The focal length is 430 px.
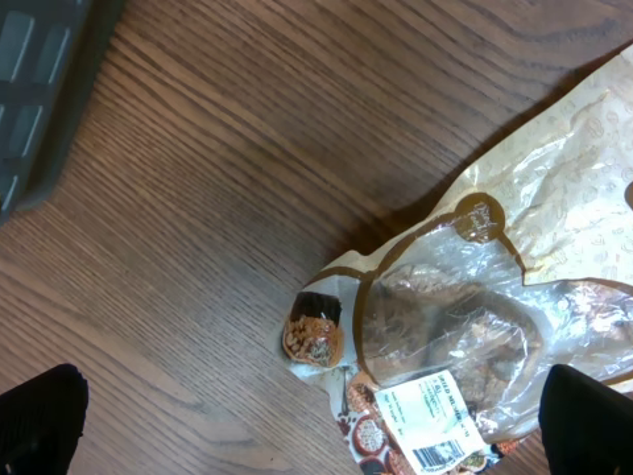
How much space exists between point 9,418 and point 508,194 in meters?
0.188

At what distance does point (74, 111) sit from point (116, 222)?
0.064 meters

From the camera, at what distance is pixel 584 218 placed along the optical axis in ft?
0.581

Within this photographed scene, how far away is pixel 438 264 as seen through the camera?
20.0 cm

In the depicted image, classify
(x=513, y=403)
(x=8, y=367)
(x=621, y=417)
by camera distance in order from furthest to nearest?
(x=8, y=367) > (x=513, y=403) > (x=621, y=417)

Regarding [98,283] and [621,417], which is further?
[98,283]

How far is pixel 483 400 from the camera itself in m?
0.205

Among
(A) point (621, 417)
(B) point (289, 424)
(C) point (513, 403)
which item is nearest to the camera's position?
(A) point (621, 417)

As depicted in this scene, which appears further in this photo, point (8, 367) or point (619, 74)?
point (8, 367)

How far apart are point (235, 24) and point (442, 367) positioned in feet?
0.645

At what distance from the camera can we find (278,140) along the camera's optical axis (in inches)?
8.70

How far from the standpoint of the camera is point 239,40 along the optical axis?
214 millimetres

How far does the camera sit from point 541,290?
191 mm

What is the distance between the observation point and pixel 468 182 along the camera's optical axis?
19.8 cm

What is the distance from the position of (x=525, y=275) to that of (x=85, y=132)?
0.242 m

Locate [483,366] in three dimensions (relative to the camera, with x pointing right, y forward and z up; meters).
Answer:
(0.078, 0.202, -0.060)

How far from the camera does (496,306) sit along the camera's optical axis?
19.7 cm

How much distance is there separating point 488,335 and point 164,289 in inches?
7.02

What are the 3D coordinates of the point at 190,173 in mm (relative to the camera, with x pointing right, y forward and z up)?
(-69, 234, 35)

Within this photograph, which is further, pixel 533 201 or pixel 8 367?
pixel 8 367

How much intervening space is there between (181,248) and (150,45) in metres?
0.110

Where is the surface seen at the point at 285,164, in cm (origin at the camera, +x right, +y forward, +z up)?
(-1.6, 22.3, 3.8)

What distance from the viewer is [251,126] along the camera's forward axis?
0.222 meters
